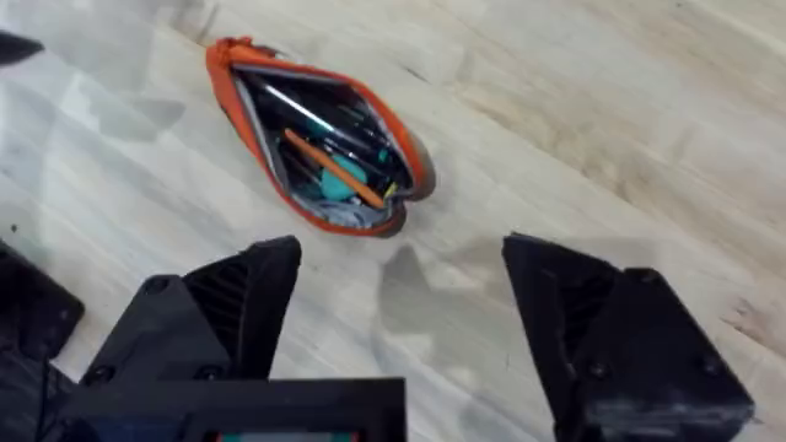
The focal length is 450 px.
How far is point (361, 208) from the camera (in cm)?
39.0
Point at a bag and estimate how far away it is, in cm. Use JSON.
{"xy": [345, 161], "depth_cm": 40.9}
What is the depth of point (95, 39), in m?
0.479
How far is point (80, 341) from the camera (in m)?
0.463
